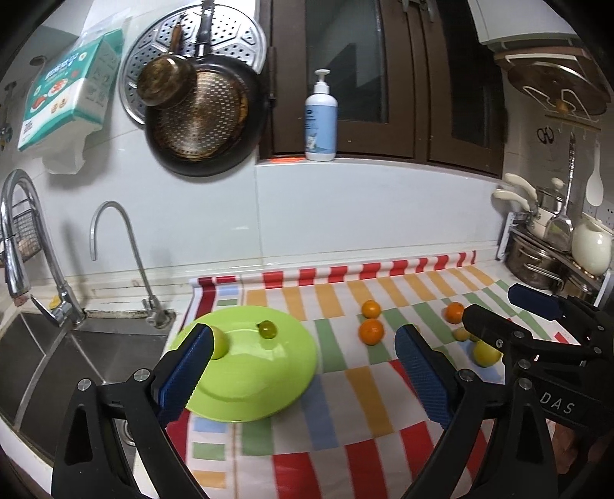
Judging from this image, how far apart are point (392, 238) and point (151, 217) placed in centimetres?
51.1

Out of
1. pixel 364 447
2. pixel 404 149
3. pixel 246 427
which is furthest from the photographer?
pixel 404 149

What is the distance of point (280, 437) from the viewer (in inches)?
8.16

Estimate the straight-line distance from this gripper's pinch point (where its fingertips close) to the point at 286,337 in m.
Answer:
0.229

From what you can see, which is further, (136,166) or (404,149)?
(404,149)

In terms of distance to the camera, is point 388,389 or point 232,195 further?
point 232,195

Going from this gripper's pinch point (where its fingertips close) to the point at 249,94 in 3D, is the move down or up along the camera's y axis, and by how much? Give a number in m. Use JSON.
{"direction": "up", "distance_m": 0.292}

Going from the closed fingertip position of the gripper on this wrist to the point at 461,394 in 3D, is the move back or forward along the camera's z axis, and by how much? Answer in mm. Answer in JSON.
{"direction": "back", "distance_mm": 73}

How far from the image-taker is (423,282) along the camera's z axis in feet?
1.596

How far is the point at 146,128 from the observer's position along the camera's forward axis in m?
0.289

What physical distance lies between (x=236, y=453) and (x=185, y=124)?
17.81 inches

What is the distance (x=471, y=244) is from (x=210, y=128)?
0.690 metres

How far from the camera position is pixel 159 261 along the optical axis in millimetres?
436

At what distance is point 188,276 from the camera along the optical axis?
1.467 ft

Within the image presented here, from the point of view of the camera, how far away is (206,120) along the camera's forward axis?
297 mm

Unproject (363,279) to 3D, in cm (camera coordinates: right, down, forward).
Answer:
(12.8, 4.1, 50.5)

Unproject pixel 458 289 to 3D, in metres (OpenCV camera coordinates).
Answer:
(0.352, 0.064, 0.455)

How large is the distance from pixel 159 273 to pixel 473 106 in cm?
92.7

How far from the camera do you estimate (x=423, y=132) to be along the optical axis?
18.02 inches

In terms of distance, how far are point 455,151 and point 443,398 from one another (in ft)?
2.138

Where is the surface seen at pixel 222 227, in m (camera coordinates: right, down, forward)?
(-0.157, -0.064, 0.429)

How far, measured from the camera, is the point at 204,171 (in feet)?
1.180

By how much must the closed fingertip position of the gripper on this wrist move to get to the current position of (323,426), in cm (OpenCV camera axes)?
(2.2, 15.5, 9.1)

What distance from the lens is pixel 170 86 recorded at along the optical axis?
0.225 meters

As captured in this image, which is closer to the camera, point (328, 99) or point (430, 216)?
point (328, 99)

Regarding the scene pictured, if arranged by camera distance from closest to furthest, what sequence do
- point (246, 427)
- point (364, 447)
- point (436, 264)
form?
point (364, 447) → point (246, 427) → point (436, 264)

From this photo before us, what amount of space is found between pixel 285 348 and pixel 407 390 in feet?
0.601
